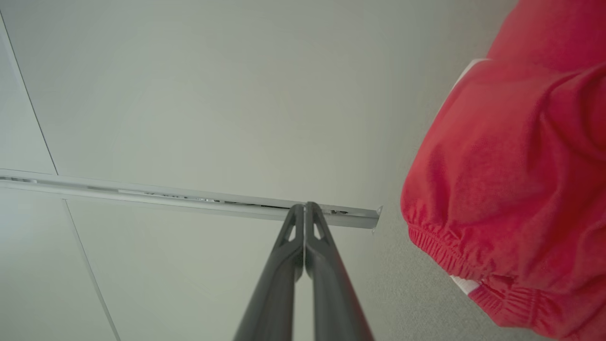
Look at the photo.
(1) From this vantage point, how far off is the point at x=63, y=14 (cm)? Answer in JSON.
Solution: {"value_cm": 52.2}
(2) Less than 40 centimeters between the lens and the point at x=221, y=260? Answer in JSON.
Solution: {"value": false}
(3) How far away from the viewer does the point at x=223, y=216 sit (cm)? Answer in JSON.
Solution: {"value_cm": 76.2}
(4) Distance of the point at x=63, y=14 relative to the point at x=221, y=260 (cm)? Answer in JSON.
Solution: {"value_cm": 80.1}
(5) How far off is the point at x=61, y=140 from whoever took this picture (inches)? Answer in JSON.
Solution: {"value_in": 26.1}
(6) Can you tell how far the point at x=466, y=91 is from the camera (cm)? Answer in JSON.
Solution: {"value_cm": 13.0}
